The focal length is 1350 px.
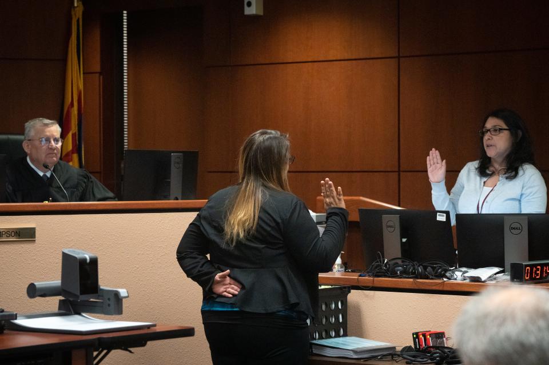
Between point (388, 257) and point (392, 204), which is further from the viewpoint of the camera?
point (392, 204)

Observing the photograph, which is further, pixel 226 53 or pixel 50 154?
pixel 226 53

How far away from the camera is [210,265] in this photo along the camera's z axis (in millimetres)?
4963

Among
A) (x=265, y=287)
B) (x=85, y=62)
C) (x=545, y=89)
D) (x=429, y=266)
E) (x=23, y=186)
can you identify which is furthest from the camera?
(x=85, y=62)

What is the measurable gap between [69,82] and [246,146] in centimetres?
747

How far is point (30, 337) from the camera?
426 cm

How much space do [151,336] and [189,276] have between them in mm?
740

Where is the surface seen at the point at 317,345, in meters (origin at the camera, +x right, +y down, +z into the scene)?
(0.17, 0.63, 5.22)

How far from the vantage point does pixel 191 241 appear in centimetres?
506

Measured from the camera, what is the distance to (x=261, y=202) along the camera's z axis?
4734mm

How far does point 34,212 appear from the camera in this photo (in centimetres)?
634

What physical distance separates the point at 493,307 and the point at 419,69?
934 cm

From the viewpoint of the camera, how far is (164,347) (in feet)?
22.3

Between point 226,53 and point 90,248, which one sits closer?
point 90,248

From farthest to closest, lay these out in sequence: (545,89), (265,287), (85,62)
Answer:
(85,62) → (545,89) → (265,287)

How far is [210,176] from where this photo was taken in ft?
39.8

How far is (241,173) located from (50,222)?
5.63ft

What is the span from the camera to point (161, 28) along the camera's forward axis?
1272 centimetres

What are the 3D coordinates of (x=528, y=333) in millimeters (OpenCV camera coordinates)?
(298, 177, 1580)

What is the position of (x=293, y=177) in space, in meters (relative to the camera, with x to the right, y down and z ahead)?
(0.17, -0.04, 11.65)

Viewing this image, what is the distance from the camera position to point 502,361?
5.22ft

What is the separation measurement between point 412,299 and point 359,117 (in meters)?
5.84

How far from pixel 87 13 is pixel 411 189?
3.66 meters
